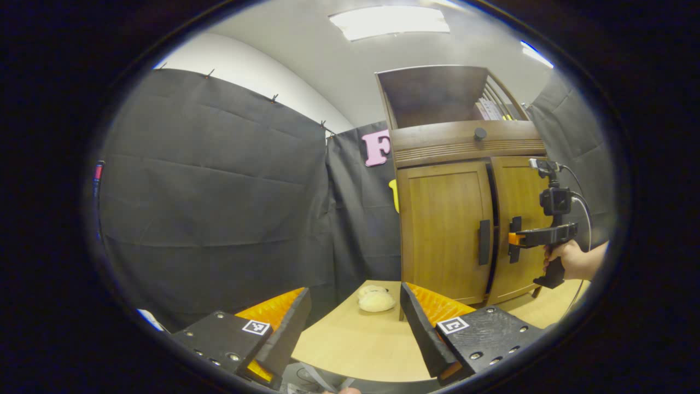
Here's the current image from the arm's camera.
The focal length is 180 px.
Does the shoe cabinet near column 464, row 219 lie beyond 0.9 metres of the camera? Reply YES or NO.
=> NO
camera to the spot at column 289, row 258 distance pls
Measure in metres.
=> 1.368 metres
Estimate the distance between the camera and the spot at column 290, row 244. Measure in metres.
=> 1.417 metres
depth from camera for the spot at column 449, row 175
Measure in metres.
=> 0.577 metres
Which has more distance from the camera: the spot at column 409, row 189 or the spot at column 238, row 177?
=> the spot at column 238, row 177
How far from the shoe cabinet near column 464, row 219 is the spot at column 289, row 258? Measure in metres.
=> 1.347 metres
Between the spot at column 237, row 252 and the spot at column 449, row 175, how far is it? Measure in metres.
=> 1.381 metres
